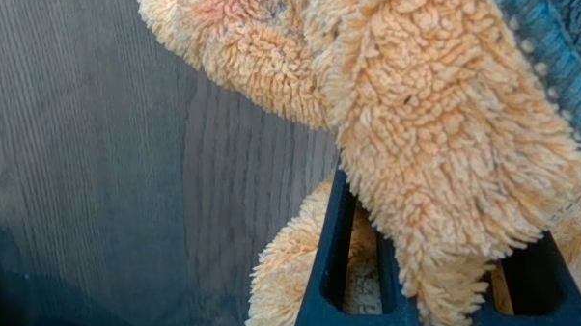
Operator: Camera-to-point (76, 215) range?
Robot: Approximately 49.1 centimeters.
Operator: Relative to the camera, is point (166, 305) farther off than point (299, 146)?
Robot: Yes.
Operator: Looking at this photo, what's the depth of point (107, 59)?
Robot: Approximately 43.2 centimeters.
